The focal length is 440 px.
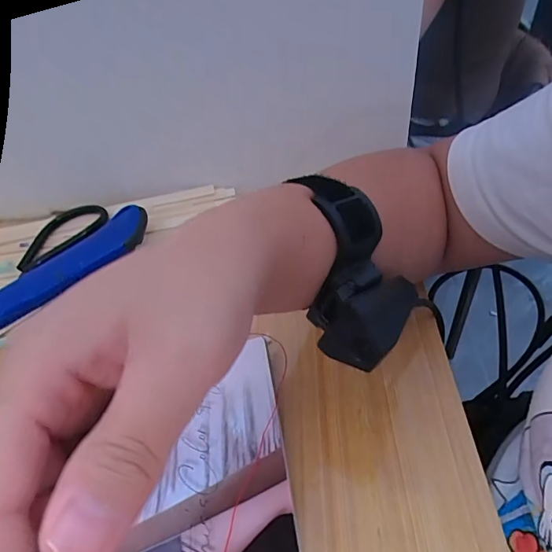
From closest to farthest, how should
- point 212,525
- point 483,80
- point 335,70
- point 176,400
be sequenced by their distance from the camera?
point 176,400 → point 212,525 → point 335,70 → point 483,80

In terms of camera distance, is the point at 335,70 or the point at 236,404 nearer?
the point at 236,404

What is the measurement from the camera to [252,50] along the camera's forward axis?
34.2cm

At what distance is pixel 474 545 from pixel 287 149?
0.368 metres

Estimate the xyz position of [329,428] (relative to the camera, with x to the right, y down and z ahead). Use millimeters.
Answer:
(33, 93, 270)

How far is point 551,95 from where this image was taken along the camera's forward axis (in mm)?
241

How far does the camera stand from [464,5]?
0.477 metres

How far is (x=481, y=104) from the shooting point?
0.832m

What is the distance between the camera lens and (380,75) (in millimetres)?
304

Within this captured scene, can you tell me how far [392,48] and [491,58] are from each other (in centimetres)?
57.0

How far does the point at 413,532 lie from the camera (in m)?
0.227

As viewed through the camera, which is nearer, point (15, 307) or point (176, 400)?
point (176, 400)

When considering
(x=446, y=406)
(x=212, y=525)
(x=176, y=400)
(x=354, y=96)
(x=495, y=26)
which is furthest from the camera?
(x=495, y=26)

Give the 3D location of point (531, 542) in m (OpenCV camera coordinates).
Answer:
(0.133, 0.139, 0.230)

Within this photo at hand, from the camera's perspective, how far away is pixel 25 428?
116 millimetres

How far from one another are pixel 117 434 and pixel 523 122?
0.866 feet

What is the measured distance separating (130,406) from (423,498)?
0.618 ft

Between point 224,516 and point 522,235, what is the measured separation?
23.1 centimetres

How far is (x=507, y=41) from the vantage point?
2.377 ft

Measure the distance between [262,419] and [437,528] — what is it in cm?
10.8

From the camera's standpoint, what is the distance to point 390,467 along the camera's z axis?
250mm

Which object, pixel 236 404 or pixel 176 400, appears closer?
pixel 176 400

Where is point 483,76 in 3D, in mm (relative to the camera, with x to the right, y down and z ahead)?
(347, -334, 741)
